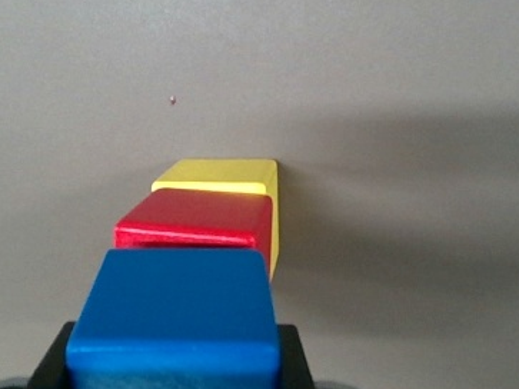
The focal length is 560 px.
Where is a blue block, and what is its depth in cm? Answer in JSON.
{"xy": [175, 348], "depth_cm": 12.8}
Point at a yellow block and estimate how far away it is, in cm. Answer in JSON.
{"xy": [250, 176], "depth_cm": 23.7}
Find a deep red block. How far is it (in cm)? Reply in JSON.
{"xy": [170, 216], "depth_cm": 19.1}
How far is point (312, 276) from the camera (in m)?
0.280
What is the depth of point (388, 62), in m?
0.252
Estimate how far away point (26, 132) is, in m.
0.292
